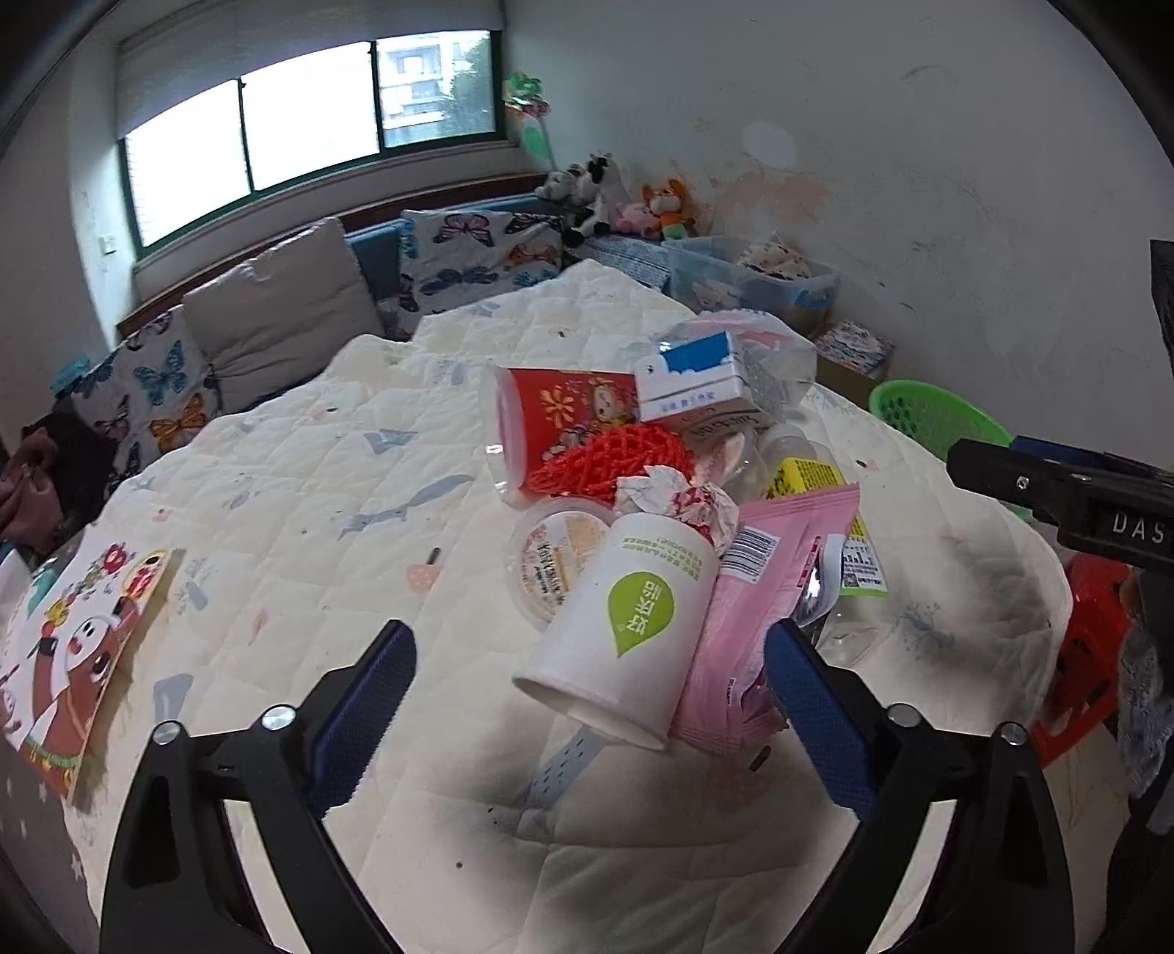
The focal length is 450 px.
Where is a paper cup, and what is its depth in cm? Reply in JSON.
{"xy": [609, 664], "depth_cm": 14.0}
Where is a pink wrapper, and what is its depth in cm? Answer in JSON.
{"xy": [727, 710], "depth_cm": 15.0}
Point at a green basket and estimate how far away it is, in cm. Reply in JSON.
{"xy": [931, 415], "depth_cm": 49.9}
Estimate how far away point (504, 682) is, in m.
0.207
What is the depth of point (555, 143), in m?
1.611
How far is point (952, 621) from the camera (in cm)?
20.7
